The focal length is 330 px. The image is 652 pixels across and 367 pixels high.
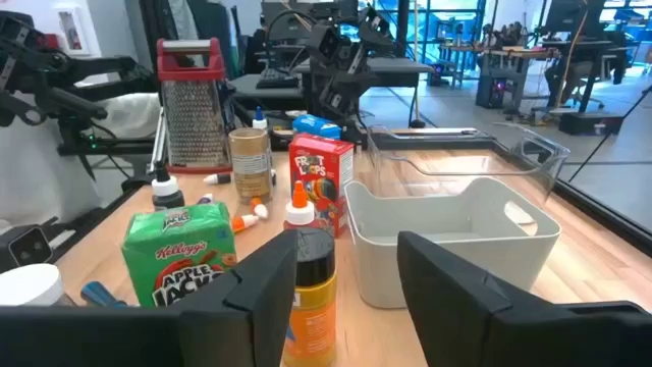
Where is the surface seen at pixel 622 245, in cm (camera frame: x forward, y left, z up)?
(41.8, -38.2, -7.6)

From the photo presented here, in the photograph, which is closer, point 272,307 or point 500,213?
point 272,307

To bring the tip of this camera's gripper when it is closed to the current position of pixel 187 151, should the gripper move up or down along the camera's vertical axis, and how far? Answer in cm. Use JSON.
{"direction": "up", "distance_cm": 8.6}

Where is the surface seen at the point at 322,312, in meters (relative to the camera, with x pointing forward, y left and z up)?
(0.233, 0.001, -0.090)

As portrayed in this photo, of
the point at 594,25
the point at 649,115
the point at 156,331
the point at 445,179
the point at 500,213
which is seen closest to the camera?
the point at 156,331

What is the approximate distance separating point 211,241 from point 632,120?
5.318 metres

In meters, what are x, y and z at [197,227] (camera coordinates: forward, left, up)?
(0.237, 0.091, -0.031)

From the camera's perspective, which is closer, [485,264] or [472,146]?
[485,264]

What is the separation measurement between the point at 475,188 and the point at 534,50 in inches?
173.08

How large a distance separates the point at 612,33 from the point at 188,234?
4.967m

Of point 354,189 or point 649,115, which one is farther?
point 649,115

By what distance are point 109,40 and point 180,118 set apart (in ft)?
18.578

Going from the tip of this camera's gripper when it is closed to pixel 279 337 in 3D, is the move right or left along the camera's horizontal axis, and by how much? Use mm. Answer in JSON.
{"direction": "left", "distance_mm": 22}

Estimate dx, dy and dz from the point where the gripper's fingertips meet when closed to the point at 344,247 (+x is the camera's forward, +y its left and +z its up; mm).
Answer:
(313, -17, -61)

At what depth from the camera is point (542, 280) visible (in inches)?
14.18

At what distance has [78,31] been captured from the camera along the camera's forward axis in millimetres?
4863

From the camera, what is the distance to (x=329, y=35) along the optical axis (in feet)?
1.819

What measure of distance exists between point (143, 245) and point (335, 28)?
0.508 metres

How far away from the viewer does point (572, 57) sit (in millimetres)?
3669

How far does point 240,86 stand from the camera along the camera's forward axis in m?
1.249

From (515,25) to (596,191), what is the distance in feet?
8.884

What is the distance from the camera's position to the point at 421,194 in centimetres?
55.8

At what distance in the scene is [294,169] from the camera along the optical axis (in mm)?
417

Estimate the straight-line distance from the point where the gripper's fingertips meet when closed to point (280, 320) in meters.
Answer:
0.037

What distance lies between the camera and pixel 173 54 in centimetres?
62.2

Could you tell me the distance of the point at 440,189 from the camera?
57.3 cm

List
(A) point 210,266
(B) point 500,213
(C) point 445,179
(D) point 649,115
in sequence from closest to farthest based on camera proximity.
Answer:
(A) point 210,266
(B) point 500,213
(C) point 445,179
(D) point 649,115
